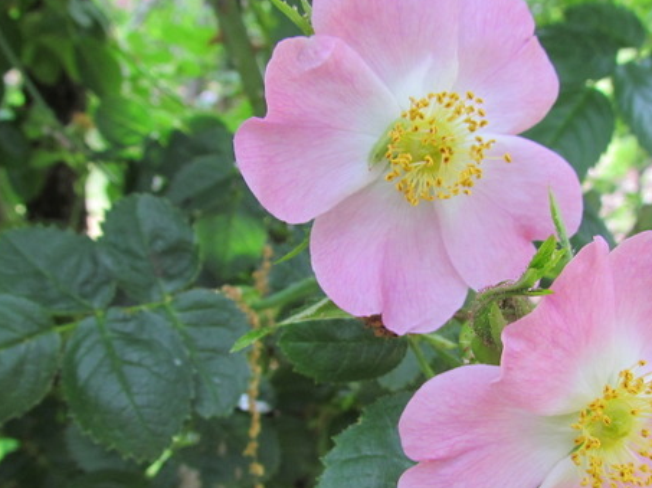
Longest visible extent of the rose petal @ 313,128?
2.4 centimetres
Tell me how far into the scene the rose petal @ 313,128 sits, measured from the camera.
13.5 centimetres
